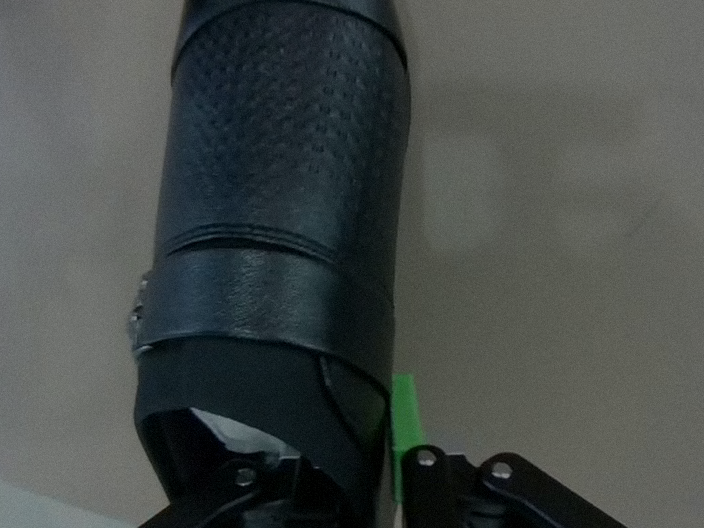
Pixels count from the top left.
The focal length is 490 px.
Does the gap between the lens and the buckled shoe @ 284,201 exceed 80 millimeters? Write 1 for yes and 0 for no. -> 1
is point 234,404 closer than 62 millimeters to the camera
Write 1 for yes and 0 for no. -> 0
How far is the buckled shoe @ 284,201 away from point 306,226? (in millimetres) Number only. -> 8
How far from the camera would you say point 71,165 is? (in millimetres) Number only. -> 214
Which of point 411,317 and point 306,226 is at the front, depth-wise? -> point 306,226
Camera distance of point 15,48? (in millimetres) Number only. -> 207
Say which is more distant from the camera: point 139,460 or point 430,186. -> point 139,460
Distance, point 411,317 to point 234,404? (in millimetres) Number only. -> 107
